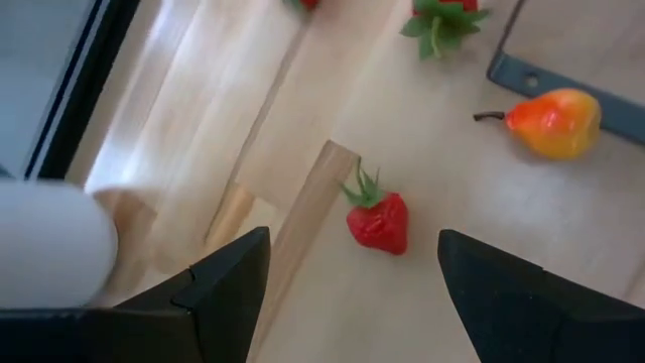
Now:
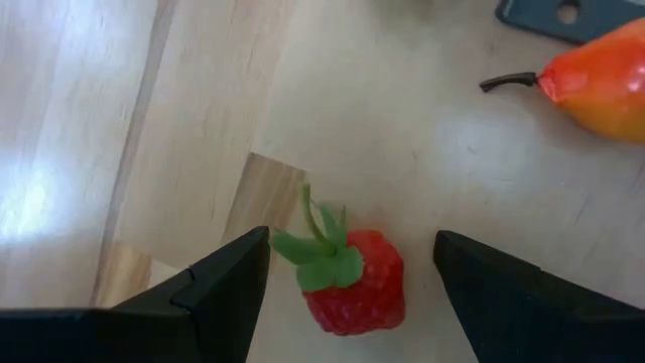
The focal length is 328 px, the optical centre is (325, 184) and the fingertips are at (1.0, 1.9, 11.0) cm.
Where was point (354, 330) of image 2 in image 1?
[373, 245]
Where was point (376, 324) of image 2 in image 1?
[388, 247]
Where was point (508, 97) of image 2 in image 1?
[490, 125]
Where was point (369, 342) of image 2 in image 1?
[382, 262]
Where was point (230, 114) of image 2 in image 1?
[317, 118]
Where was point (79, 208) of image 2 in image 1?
[217, 160]
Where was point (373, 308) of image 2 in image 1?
[387, 235]
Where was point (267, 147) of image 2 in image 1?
[339, 138]
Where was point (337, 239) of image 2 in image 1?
[371, 192]
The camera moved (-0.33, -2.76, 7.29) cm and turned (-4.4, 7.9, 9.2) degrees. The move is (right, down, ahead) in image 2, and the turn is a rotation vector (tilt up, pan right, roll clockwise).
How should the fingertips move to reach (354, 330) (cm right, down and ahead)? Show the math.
Match in image 1: (373, 245)
Lens distortion: small
Corrected for the turn = (373, 245) rotated by (4.4, -7.9, -9.2) degrees = (334, 214)
Parallax in y = 214 - 330 = -116 px
Pixels from centre = 214 - 184 = 30 px
Depth = (focal length * move down - pixels from centre * move ahead) / parallax = (328 * (-2.76) - 30 * 7.29) / (-116) = (-905.28 - 218.7) / (-116) = -1123.98 / (-116) = 9.7 cm
Right of the camera = (x - centre x) * depth / focal length = (354 - 325) * 9.7 / 328 = 0.9 cm
Down from the camera = (y - centre y) * depth / focal length = (330 - 184) * 9.7 / 328 = 4.3 cm
From the fingertips = (right, down, depth) - fingertips = (0.9, 4.3, 9.7) - (1.0, 1.9, 11.0) = (-0.1, 2.4, -1.3) cm
Between the fingers? no
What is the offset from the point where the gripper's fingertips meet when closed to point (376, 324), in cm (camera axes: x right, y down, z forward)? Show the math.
Match in image 1: (388, 247)
Lens distortion: small
Corrected for the turn = (388, 247) rotated by (4.4, -7.9, -9.2) degrees = (349, 213)
Parallax in y = 213 - 324 = -111 px
Pixels from centre = 213 - 184 = 29 px
Depth = (focal length * move down - pixels from centre * move ahead) / parallax = (328 * (-2.76) - 29 * 7.29) / (-111) = (-905.28 - 211.41) / (-111) = -1116.69 / (-111) = 10.1 cm
Right of the camera = (x - centre x) * depth / focal length = (376 - 325) * 10.1 / 328 = 1.6 cm
Down from the camera = (y - centre y) * depth / focal length = (324 - 184) * 10.1 / 328 = 4.3 cm
From the fingertips = (right, down, depth) - fingertips = (1.6, 4.3, 10.1) - (1.0, 1.9, 11.0) = (0.6, 2.4, -0.9) cm
Between the fingers? no
